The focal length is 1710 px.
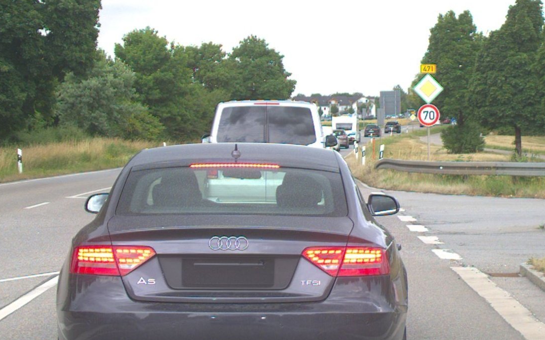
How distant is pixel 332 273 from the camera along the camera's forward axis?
8111mm

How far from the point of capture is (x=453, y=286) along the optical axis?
16.3 metres

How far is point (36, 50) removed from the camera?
235 ft

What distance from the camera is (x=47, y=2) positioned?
70.8m

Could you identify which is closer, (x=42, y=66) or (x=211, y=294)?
(x=211, y=294)

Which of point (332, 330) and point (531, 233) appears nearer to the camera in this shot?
point (332, 330)

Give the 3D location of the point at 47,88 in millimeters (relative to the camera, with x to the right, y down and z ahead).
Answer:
(-9486, -3415, 71886)

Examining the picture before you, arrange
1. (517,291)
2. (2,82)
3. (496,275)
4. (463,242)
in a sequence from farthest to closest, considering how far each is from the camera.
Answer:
(2,82), (463,242), (496,275), (517,291)

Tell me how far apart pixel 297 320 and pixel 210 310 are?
415mm

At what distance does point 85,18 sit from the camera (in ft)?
235

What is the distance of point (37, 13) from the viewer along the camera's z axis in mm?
69801

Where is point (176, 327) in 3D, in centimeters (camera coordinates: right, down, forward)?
(-45, 73, 799)

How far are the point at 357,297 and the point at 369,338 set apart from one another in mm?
203

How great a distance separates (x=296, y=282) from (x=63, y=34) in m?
64.8

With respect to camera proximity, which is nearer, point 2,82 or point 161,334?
point 161,334

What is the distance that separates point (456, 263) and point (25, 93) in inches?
2106

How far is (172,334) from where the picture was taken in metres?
7.94

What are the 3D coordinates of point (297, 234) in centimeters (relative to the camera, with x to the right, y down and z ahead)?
(12, 31, 812)

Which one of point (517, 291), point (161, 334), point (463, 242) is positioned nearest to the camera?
point (161, 334)

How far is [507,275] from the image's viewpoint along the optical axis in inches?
692

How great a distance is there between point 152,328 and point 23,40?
206 ft

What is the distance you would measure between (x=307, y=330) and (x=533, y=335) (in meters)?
4.70

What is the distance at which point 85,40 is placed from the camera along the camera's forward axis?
2834 inches
